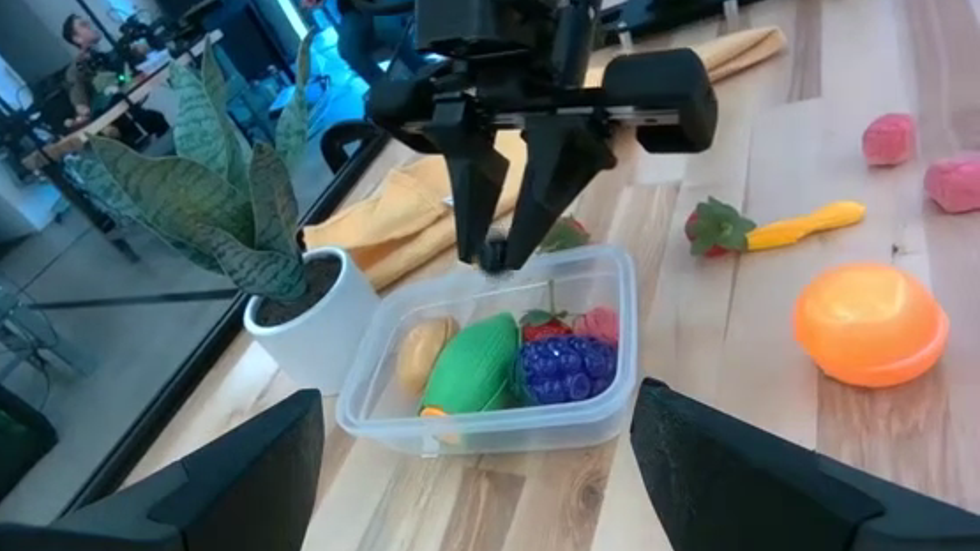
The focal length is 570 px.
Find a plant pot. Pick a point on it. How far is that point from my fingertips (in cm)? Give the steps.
Where the fingertips would meet: pixel (473, 412), depth ~ 11.0 cm
Plant pot: pixel (311, 343), depth ~ 41.0 cm
Forward = object depth - fingertip depth = 41.0 - 11.0 = 30.0 cm
Right of the fingertips ~ -8.8 cm
Down from the fingertips ~ 0.3 cm
Straight-line distance = sqrt(forward**2 + right**2 + down**2) = sqrt(30.0**2 + (-8.8)**2 + 0.3**2) = 31.3 cm
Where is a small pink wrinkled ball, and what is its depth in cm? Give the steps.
Position in the image: (892, 131)
Opposite edges: (889, 115), (889, 165)
Apparent size = 165 - 115 = 50 px
True size ~ 2.9 cm
Distance = focal length * true size / apparent size = 570 * 2.9 / 50 = 33.1 cm
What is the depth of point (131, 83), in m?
3.312
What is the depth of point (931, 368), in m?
0.256
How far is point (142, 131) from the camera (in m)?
3.312
